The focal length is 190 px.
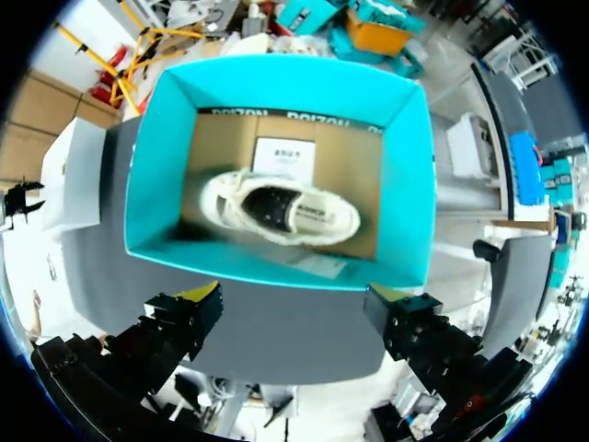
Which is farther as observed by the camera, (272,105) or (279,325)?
(279,325)

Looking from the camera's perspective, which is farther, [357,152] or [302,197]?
[357,152]

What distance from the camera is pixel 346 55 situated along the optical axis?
326 mm

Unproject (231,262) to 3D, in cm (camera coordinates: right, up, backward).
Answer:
(-8.0, -5.6, -23.2)

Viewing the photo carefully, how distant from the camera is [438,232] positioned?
1.158 ft

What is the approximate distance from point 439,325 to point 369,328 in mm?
366

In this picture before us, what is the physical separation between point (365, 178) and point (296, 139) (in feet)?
0.484

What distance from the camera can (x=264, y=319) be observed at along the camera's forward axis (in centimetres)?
34.8

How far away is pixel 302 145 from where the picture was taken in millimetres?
345

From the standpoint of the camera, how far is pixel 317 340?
350mm

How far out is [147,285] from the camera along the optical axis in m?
0.344

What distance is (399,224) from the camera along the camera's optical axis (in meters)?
0.273

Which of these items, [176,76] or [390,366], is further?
[390,366]

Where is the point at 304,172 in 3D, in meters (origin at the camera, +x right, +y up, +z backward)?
(0.016, 0.082, -0.346)

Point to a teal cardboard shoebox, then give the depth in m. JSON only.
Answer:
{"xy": [276, 263], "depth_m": 0.252}

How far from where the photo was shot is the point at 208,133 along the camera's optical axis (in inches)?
13.32

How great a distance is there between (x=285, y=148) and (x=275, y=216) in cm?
13.9

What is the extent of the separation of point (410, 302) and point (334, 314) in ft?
1.032
